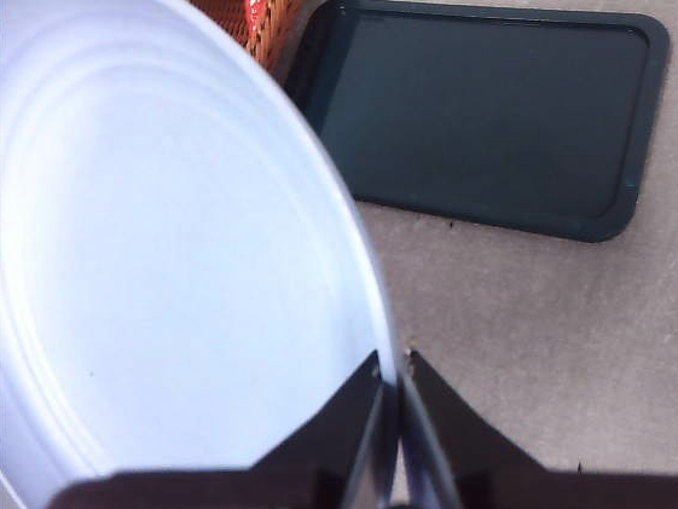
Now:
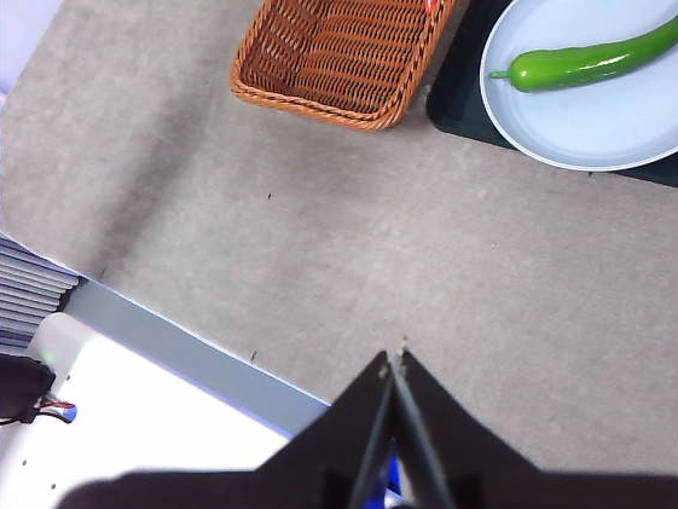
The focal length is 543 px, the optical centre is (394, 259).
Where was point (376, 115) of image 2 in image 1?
hidden
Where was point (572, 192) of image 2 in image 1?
[433, 248]
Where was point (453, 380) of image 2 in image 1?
hidden
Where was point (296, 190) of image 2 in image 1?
hidden
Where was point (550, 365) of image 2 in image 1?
hidden
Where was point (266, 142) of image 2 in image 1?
hidden
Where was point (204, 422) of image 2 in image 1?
out of view
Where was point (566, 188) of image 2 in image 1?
[426, 243]
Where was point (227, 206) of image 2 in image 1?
hidden
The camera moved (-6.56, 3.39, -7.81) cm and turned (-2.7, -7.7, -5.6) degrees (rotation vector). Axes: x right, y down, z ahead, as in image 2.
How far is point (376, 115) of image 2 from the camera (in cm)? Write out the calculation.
Same point in image 1: hidden, so can't triangulate
Depth by eye ≈ 44.9 cm
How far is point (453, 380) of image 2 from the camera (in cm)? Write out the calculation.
Same point in image 1: hidden, so can't triangulate
Depth by eye ≈ 42.9 cm
